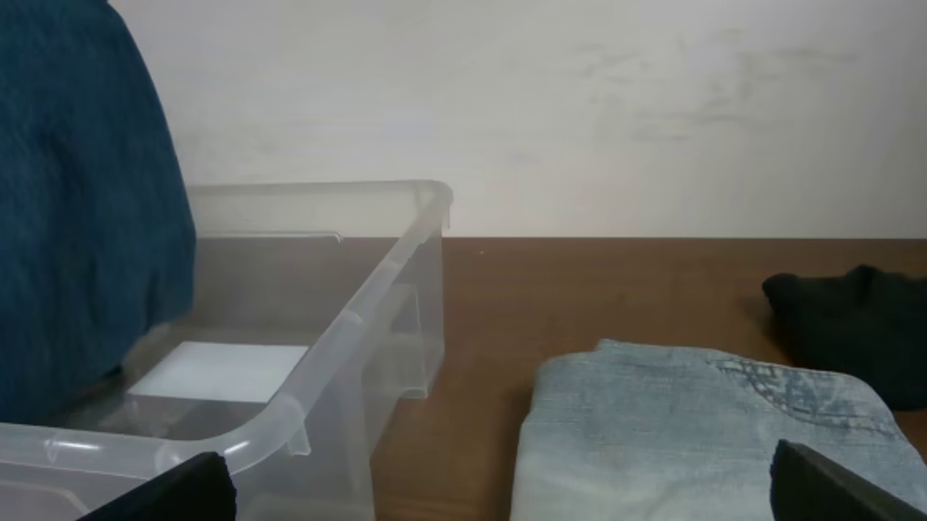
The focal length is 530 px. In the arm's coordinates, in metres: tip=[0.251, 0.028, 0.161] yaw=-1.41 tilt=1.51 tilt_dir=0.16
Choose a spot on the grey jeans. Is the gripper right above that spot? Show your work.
Grey jeans: pixel (655, 426)
Going straight down, the gripper lands: below the picture
Offset right in the picture ≈ 0.082 m
Offset up in the picture ≈ 0.139 m
Picture right, in the arm's axes = (cos(yaw), sin(yaw)) = (cos(-1.41), sin(-1.41)) = (0.160, -0.987)
Picture up, in the arm's axes = (-sin(yaw), cos(yaw)) = (0.987, 0.160)
Move = offset right × picture right + offset up × picture up = 0.082 × (0.160, -0.987) + 0.139 × (0.987, 0.160) = (0.150, -0.059) m
Target = tip + move = (0.251, 0.028) + (0.150, -0.059) = (0.401, -0.031) m
Length of the move = √(0.150² + (-0.059)²) = 0.161 m
Lined up (within 0.02 m)? 0.161 ≥ 0.02, so no
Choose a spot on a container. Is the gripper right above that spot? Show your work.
Container: pixel (318, 255)
Going straight down, the gripper lands: below the picture
Offset right in the picture ≈ -0.143 m
Offset up in the picture ≈ 0.329 m
Picture right, in the arm's axes = (cos(yaw), sin(yaw)) = (cos(-1.41), sin(-1.41)) = (0.160, -0.987)
Picture up, in the arm's axes = (-sin(yaw), cos(yaw)) = (0.987, 0.160)
Move = offset right × picture right + offset up × picture up = -0.143 × (0.160, -0.987) + 0.329 × (0.987, 0.160) = (0.302, 0.194) m
Target = tip + move = (0.251, 0.028) + (0.302, 0.194) = (0.553, 0.222) m
Length of the move = √(0.302² + 0.194²) = 0.359 m
Lined up (within 0.02 m)? 0.359 ≥ 0.02, so no
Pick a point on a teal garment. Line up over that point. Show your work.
Teal garment: pixel (83, 231)
Going straight down, the gripper lands: below the picture
Offset right in the picture ≈ -0.225 m
Offset up in the picture ≈ 0.203 m
Picture right, in the arm's axes = (cos(yaw), sin(yaw)) = (cos(-1.41), sin(-1.41)) = (0.160, -0.987)
Picture up, in the arm's axes = (-sin(yaw), cos(yaw)) = (0.987, 0.160)
Move = offset right × picture right + offset up × picture up = -0.225 × (0.160, -0.987) + 0.203 × (0.987, 0.160) = (0.164, 0.255) m
Target = tip + move = (0.251, 0.028) + (0.164, 0.255) = (0.415, 0.283) m
Length of the move = √(0.164² + 0.255²) = 0.303 m
Lined up before moving (within 0.02 m)? 0.303 ≥ 0.02, so no
